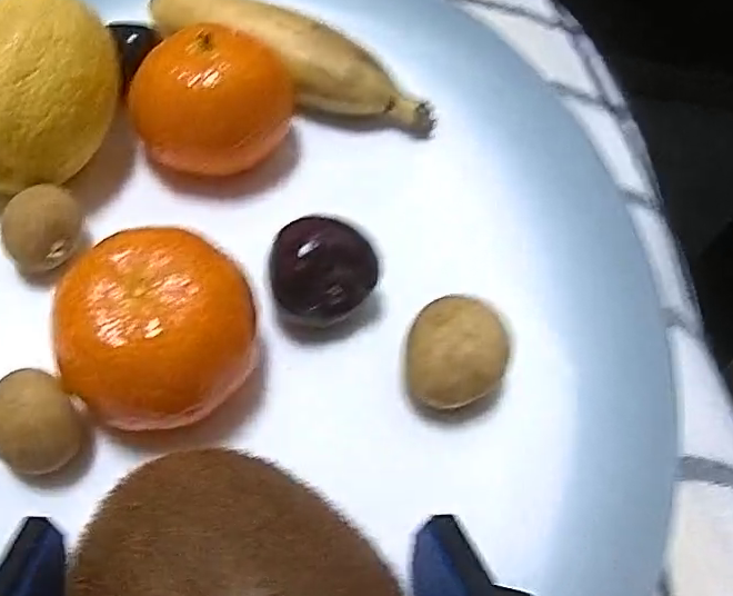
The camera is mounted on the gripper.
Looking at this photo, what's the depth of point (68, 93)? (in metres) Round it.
0.16 metres

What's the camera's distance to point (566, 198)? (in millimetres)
201 millimetres

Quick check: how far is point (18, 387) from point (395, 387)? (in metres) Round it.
0.09 metres

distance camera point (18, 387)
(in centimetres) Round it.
13 centimetres

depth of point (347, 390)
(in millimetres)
169 millimetres

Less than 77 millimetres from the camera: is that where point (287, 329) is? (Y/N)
N

